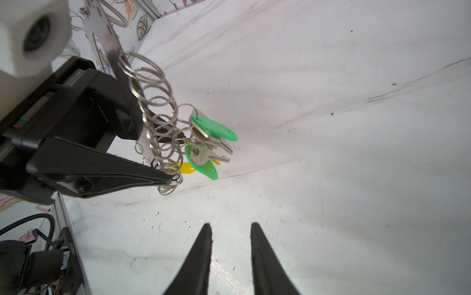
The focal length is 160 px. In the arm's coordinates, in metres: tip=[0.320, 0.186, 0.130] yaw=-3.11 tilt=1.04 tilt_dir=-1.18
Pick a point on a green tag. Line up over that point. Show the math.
Green tag: pixel (205, 122)
Spot straight below the gripper: (281, 231)
Error right in the image ≈ -0.019 m
Error up in the image ≈ 0.075 m
Image right, in the arm's axes = (cos(yaw), sin(yaw)) = (cos(-3.11), sin(-3.11)) = (-1.000, -0.032)
Image up, in the arm's axes = (-sin(yaw), cos(yaw)) = (0.032, -1.000)
Move = error right · image right + error up · image up = -0.019 · (-1.000, -0.032) + 0.075 · (0.032, -1.000) = (0.021, -0.074) m
Goal = tip + move = (0.320, 0.186) + (0.021, -0.074) = (0.341, 0.112) m
Length of the move = √(0.021² + (-0.074)²) = 0.077 m
Lined up already (within 0.02 m)? 0.077 ≥ 0.02, so no
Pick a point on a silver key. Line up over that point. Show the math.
Silver key: pixel (202, 154)
Spot straight below the gripper: (281, 231)
Error right in the image ≈ -0.027 m
Error up in the image ≈ 0.053 m
Image right, in the arm's axes = (cos(yaw), sin(yaw)) = (cos(-3.11), sin(-3.11)) = (-1.000, -0.032)
Image up, in the arm's axes = (-sin(yaw), cos(yaw)) = (0.032, -1.000)
Move = error right · image right + error up · image up = -0.027 · (-1.000, -0.032) + 0.053 · (0.032, -1.000) = (0.029, -0.052) m
Goal = tip + move = (0.320, 0.186) + (0.029, -0.052) = (0.349, 0.134) m
Length of the move = √(0.029² + (-0.052)²) = 0.060 m
Lined up already (within 0.02 m)? 0.060 ≥ 0.02, so no
